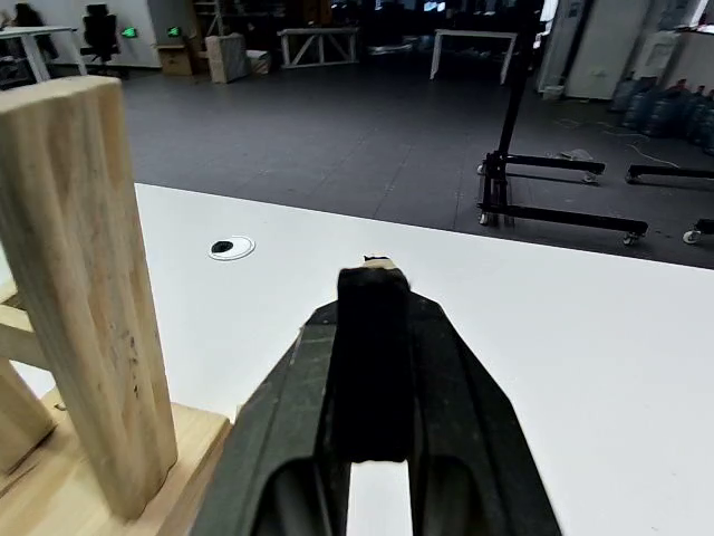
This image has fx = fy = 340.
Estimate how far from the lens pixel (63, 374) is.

approx. 125 millimetres

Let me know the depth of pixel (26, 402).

approx. 201 millimetres

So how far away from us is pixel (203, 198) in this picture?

approx. 552 millimetres

